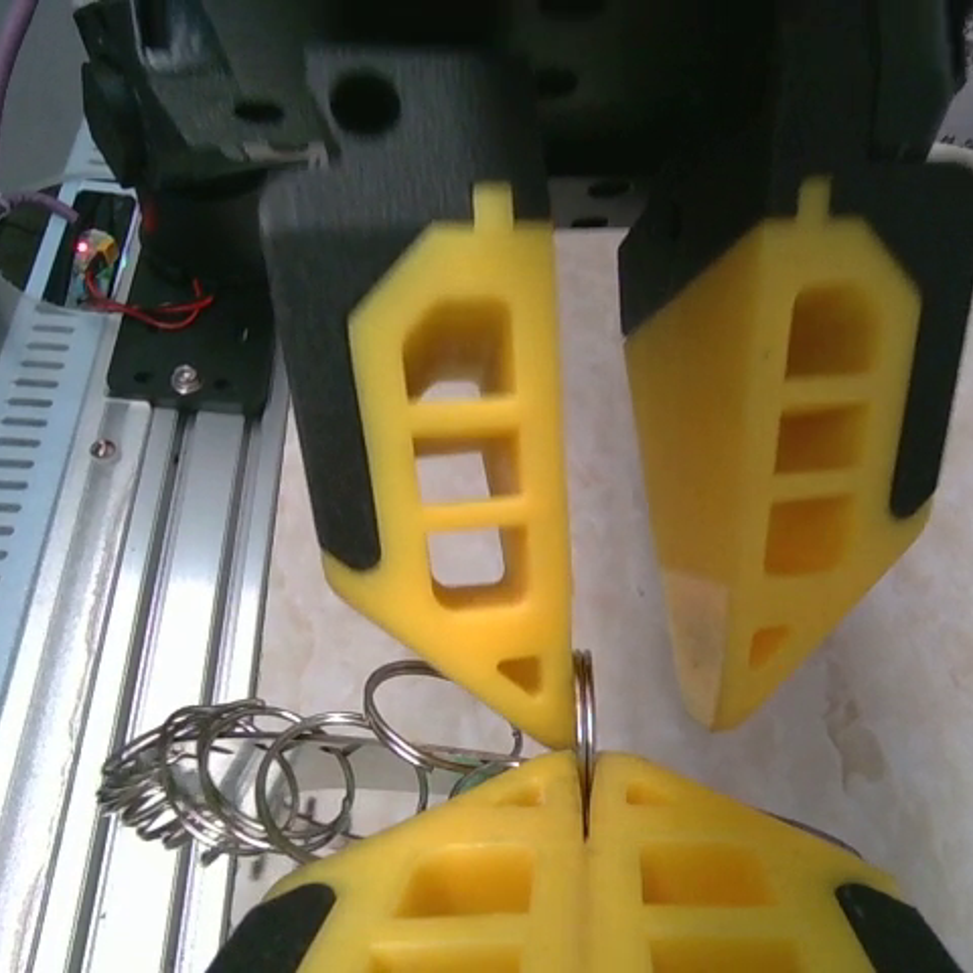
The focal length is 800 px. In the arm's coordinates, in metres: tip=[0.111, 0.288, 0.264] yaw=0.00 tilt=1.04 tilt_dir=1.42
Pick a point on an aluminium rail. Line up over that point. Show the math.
Aluminium rail: pixel (57, 548)
Spot straight below the gripper: (410, 935)
Error right in the picture ≈ -0.163 m
Error up in the picture ≈ 0.140 m
Picture right, in the arm's axes = (cos(yaw), sin(yaw)) = (cos(0.00), sin(0.00)) = (1.000, 0.000)
Picture up, in the arm's axes = (-sin(yaw), cos(yaw)) = (0.000, 1.000)
Move = error right × picture right + error up × picture up = -0.163 × (1.000, 0.000) + 0.140 × (0.000, 1.000) = (-0.163, 0.140) m
Target = tip + move = (0.111, 0.288) + (-0.163, 0.140) = (-0.052, 0.428) m
Length of the move = √((-0.163)² + 0.140²) = 0.215 m
Lined up already (within 0.02 m)? 0.215 ≥ 0.02, so no
